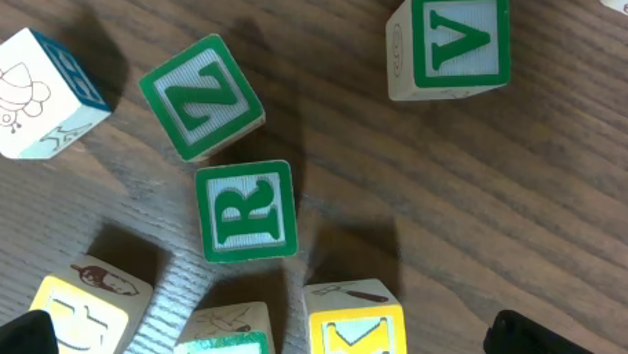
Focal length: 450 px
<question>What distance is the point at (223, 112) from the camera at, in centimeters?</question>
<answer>Maybe 13.5 centimeters.</answer>
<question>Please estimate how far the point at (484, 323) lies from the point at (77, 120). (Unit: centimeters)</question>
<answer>Just about 16.5 centimeters.</answer>
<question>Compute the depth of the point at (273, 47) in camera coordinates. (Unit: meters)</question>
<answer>Estimated at 0.166 meters.</answer>
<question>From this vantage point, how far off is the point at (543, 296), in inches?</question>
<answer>Approximately 7.1 inches.</answer>
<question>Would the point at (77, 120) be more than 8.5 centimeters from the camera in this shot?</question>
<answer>Yep</answer>
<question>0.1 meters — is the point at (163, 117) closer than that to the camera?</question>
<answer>Nope</answer>
